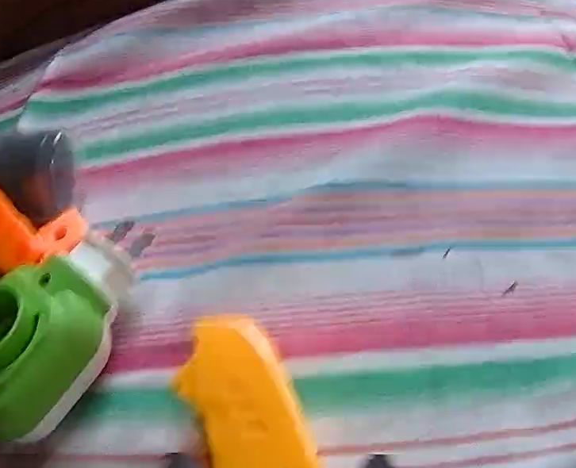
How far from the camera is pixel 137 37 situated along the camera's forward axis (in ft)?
0.942

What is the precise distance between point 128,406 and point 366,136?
0.150 meters

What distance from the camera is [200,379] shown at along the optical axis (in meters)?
0.130

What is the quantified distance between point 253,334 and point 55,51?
0.965 feet

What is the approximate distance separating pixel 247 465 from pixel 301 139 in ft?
0.481

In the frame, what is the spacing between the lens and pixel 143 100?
0.847 ft

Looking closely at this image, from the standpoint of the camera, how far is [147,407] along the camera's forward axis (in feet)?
0.497

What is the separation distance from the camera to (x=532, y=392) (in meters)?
0.138

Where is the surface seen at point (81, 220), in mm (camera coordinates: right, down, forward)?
(-84, -8, 189)

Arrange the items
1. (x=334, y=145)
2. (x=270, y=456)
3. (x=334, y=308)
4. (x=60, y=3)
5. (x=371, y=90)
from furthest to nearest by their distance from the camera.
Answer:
(x=60, y=3), (x=371, y=90), (x=334, y=145), (x=334, y=308), (x=270, y=456)

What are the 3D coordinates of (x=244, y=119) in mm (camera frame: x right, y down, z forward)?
(-21, -57, 235)

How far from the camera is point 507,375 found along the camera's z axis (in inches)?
5.64

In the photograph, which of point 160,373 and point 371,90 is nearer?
point 160,373

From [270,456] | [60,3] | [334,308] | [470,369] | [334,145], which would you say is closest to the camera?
[270,456]

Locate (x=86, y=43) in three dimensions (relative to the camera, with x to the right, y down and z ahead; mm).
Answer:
(-133, -136, 296)

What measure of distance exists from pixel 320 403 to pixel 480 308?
2.57 inches

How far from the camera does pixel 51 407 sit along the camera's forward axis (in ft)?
0.451

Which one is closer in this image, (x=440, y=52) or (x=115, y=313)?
(x=115, y=313)

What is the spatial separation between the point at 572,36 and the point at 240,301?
27.2 cm

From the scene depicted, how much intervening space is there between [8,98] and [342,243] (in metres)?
0.257

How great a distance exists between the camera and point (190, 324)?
170 millimetres

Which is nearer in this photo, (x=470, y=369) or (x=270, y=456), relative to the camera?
(x=270, y=456)

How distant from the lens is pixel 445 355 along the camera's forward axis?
0.494ft
